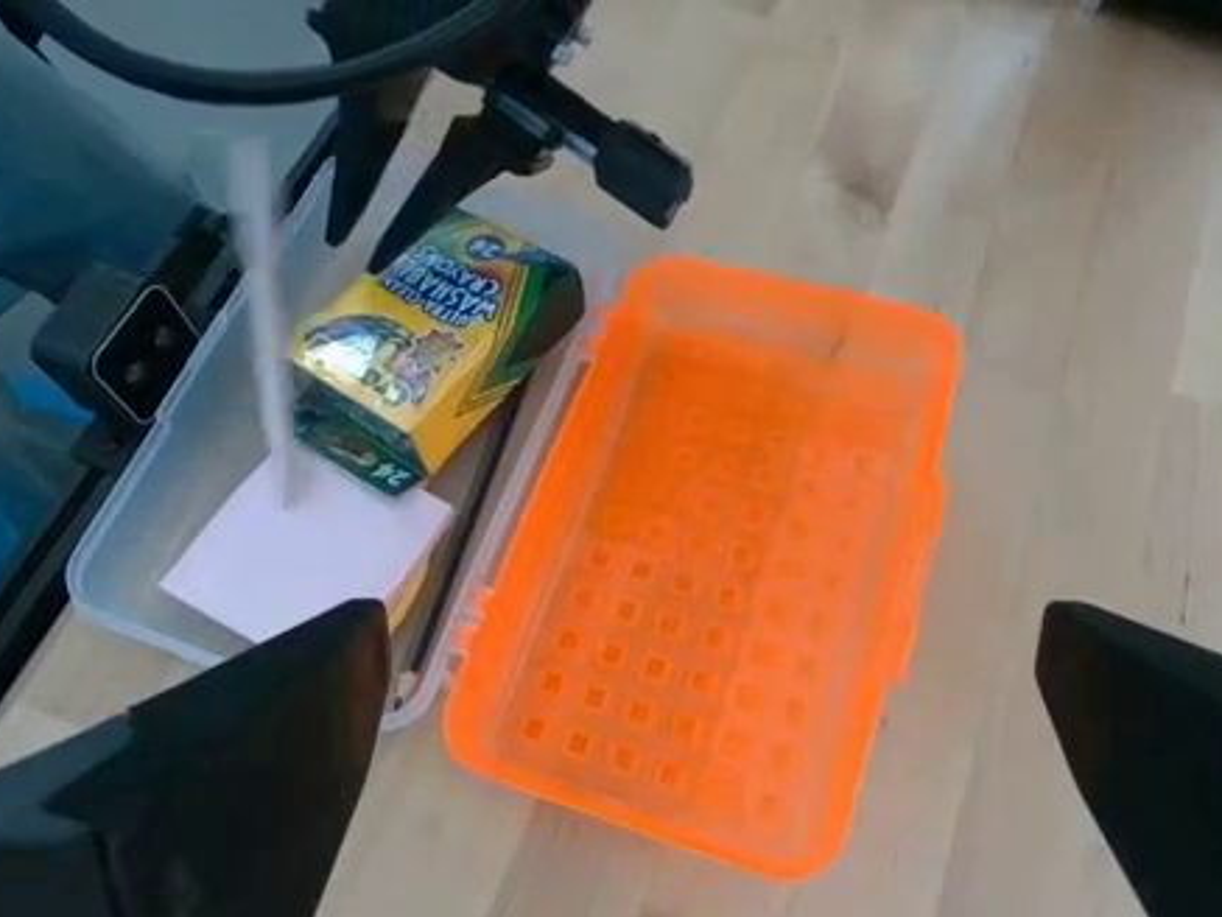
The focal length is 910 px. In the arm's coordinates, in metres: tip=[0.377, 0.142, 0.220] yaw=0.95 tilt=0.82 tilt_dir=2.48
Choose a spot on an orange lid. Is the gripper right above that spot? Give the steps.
Orange lid: pixel (694, 638)
Spot straight below the gripper: (626, 851)
Offset right in the image ≈ 0.024 m
Offset up in the image ≈ 0.074 m
Image right, in the arm's axes = (cos(yaw), sin(yaw)) = (cos(0.95), sin(0.95)) = (0.582, 0.813)
Image up, in the arm's axes = (-sin(yaw), cos(yaw)) = (-0.813, 0.582)
Move = offset right × image right + offset up × image up = 0.024 × (0.582, 0.813) + 0.074 × (-0.813, 0.582) = (-0.046, 0.063) m
Goal = tip + move = (0.377, 0.142) + (-0.046, 0.063) = (0.331, 0.205) m
Distance to move = √((-0.046)² + 0.063²) = 0.078 m
Lined up (within 0.02 m)? 0.078 ≥ 0.02, so no
